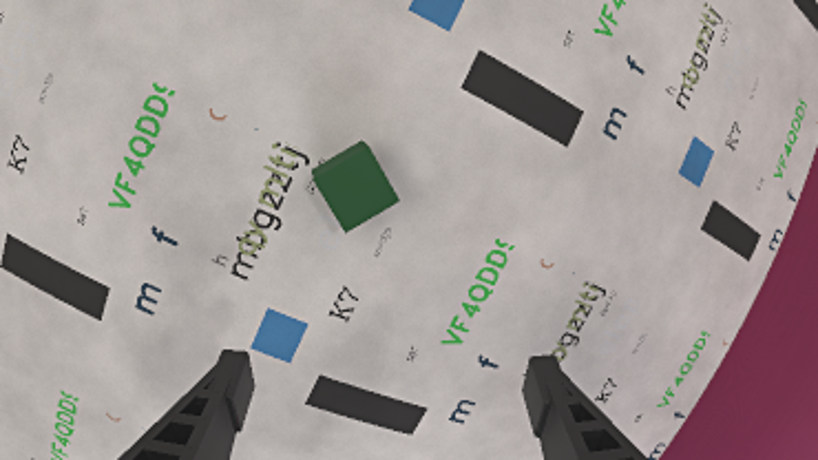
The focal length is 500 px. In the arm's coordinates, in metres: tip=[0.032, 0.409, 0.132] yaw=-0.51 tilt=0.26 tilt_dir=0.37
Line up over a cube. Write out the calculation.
Cube: pixel (354, 186)
Going straight down, the gripper lands at: (347, 238)
Error right in the picture ≈ 0.001 m
Error up in the picture ≈ 0.034 m
Picture right, in the arm's axes = (cos(yaw), sin(yaw)) = (cos(-0.51), sin(-0.51)) = (0.873, -0.488)
Picture up, in the arm's axes = (-sin(yaw), cos(yaw)) = (0.488, 0.873)
Move = error right × picture right + error up × picture up = 0.001 × (0.873, -0.488) + 0.034 × (0.488, 0.873) = (0.017, 0.029) m
Goal = tip + move = (0.032, 0.409) + (0.017, 0.029) = (0.049, 0.438) m
Distance to move = √(0.017² + 0.029²) = 0.034 m
Lined up to begin with (within 0.02 m)? 0.034 ≥ 0.02, so no
